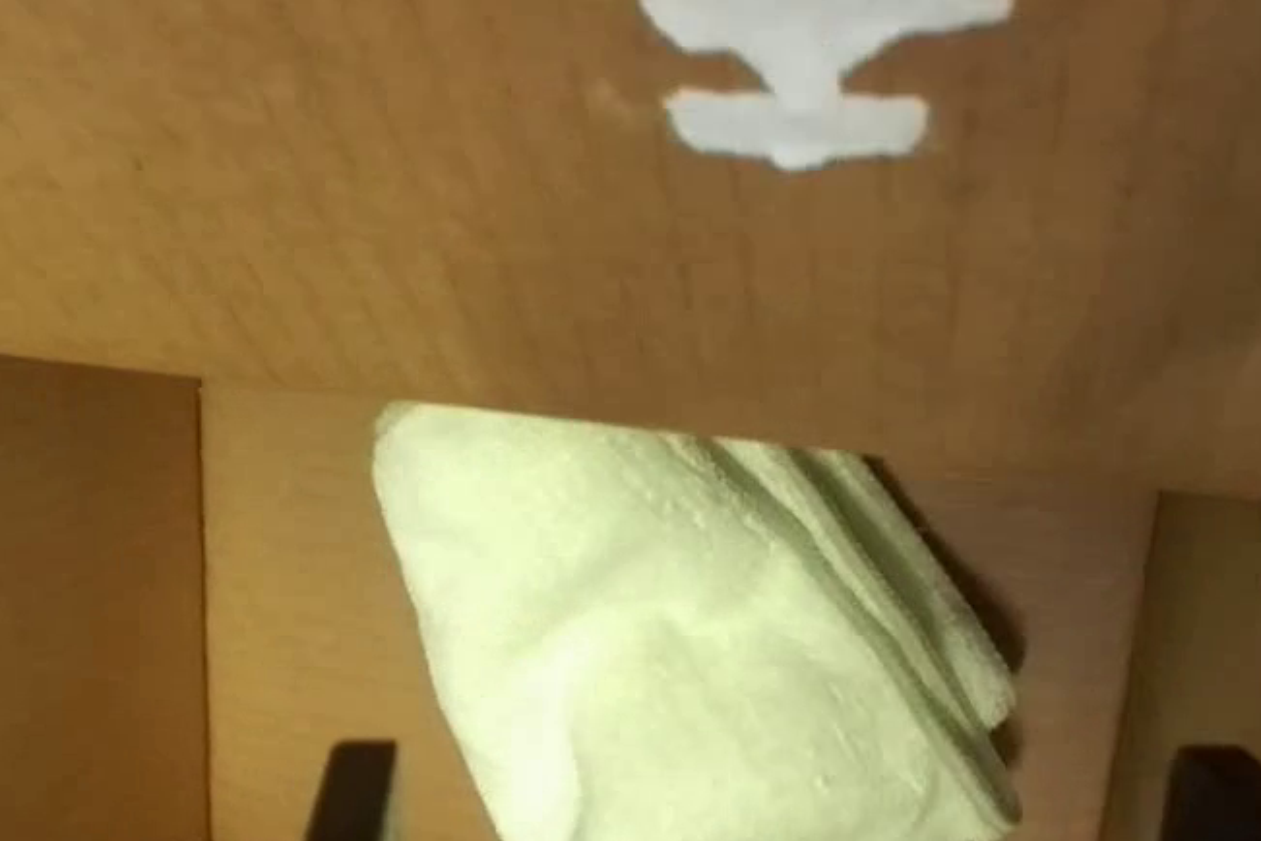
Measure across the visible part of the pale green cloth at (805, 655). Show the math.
True span ≈ 15.2 cm
Edges: (472, 775), (995, 588)
Span in pixels = √((995 − 472)² + (775 − 588)²) = 555 px
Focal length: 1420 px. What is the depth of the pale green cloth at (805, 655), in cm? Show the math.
Depth = focal length × true span / span in pixels = 1420 × 15.2 / 555 = 38.9 cm
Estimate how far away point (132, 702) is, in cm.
43.2
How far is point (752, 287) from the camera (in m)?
0.18
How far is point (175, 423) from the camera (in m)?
0.43
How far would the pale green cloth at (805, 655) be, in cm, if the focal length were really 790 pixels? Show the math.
Depth = focal length × true span / span in pixels = 790 × 15.2 / 555 = 21.6 cm
